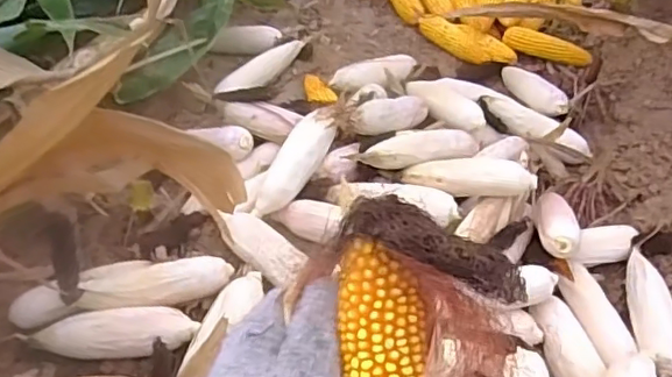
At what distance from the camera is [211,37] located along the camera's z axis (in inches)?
48.03

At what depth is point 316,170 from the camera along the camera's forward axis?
3.344 ft

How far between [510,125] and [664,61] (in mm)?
388

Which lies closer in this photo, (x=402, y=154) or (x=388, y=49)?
(x=402, y=154)

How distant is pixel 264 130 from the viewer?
107.1 cm

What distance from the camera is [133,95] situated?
1.188 meters

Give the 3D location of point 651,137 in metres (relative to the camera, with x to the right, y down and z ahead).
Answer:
(0.571, -0.092, 1.156)

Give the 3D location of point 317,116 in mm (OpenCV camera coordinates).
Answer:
(-29, -113, 1036)

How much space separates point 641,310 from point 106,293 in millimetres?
712

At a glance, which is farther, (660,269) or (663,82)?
(663,82)

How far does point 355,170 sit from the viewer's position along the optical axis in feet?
3.341

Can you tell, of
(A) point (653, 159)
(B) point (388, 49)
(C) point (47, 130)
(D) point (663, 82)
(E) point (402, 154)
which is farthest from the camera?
(B) point (388, 49)

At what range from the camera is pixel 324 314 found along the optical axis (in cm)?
33.0

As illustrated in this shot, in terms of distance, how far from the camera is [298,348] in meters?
0.311

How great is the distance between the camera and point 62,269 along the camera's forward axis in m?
0.896

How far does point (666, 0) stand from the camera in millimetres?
1401

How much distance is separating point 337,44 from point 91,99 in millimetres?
788

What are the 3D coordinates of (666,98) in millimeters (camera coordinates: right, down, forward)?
(626, -171, 1206)

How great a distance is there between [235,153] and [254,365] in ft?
2.528

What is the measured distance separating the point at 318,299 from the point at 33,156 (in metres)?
0.393

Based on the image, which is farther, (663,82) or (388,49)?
(388,49)

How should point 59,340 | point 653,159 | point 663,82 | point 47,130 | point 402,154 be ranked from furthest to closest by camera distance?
point 663,82, point 653,159, point 402,154, point 59,340, point 47,130

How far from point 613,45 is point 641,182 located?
0.399 m
